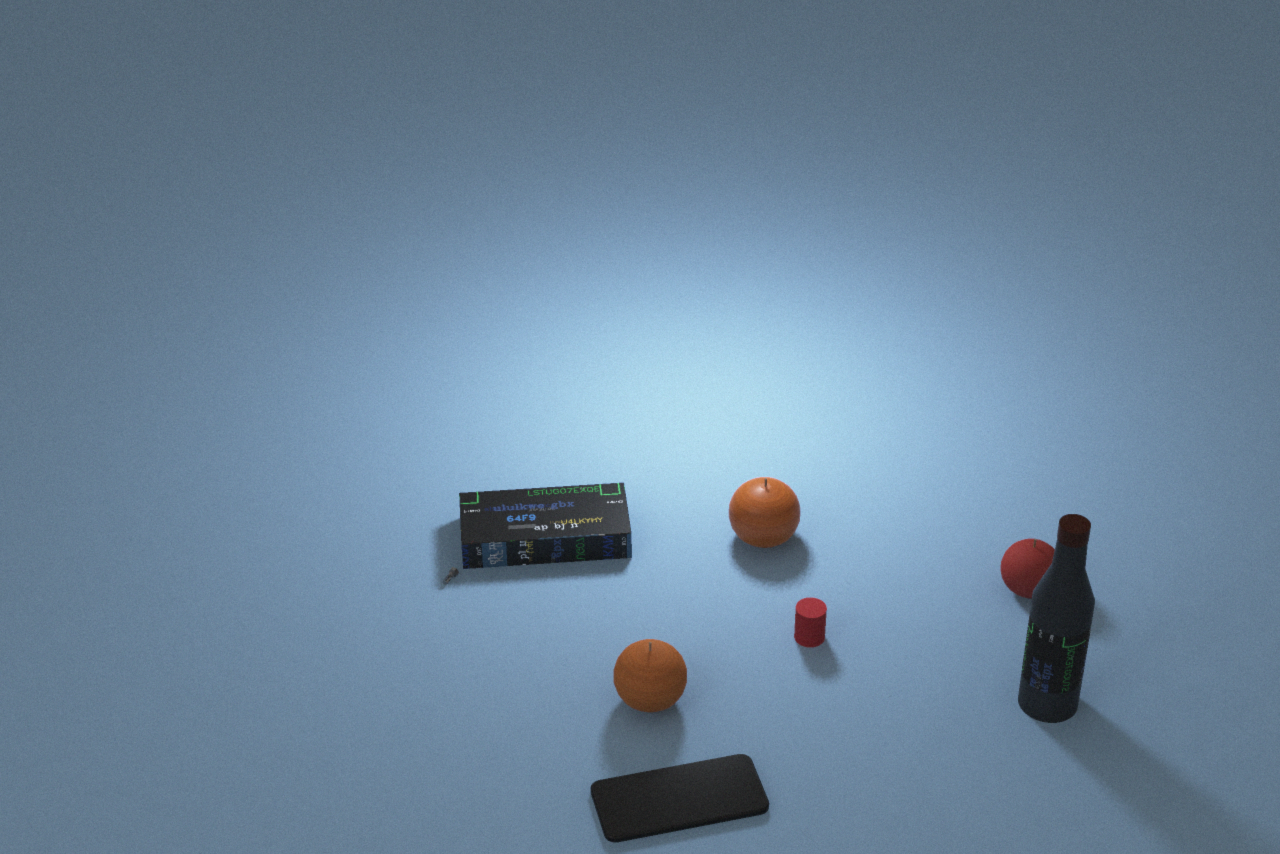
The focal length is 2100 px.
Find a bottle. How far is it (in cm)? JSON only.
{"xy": [1059, 628], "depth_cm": 201.5}
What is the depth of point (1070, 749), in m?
2.059
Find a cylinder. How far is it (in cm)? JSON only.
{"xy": [810, 622], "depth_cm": 215.9}
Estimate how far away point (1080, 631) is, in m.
2.021
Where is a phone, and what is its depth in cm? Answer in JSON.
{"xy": [678, 797], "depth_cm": 199.9}
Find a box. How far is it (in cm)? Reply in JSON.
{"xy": [544, 525], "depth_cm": 228.6}
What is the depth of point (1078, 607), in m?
2.005
